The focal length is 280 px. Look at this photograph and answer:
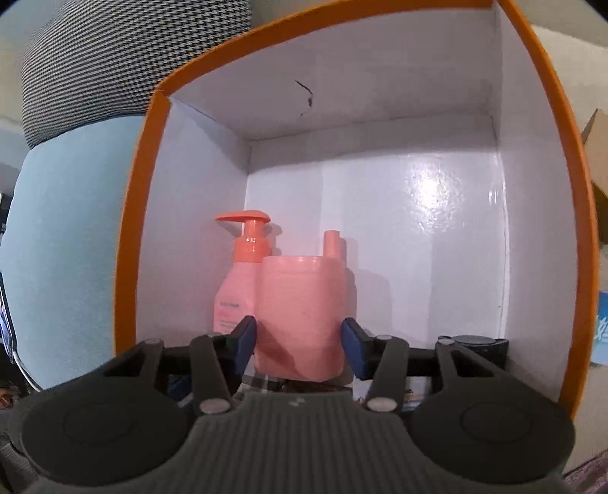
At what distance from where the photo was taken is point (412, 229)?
18.4cm

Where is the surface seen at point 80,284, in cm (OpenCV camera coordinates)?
(-23.7, 2.3, 24.5)

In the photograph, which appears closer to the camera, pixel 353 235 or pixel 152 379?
pixel 152 379

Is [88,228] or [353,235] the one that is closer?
[353,235]

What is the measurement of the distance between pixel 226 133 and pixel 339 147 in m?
0.098

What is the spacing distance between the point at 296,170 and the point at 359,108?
0.248ft

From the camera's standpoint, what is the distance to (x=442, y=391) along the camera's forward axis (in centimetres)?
6.0

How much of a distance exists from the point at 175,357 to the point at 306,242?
0.149 meters

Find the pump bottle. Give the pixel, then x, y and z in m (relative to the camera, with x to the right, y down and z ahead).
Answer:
(239,281), at (-0.040, 0.013, 0.195)

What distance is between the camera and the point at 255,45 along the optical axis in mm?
126

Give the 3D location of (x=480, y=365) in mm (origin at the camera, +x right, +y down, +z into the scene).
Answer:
(55, 31, 69)

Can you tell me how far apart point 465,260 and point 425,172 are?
0.222 feet

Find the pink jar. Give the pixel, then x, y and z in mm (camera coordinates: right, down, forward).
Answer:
(300, 315), at (1, 26, 142)

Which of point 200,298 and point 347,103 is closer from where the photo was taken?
point 347,103

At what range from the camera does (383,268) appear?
0.190 meters

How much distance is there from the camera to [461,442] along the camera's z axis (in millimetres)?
42

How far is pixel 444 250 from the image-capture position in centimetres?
17.2

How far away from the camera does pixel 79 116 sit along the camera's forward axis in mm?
276

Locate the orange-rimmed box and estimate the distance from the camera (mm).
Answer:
(137, 236), 168 mm

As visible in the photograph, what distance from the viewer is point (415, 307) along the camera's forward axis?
177mm
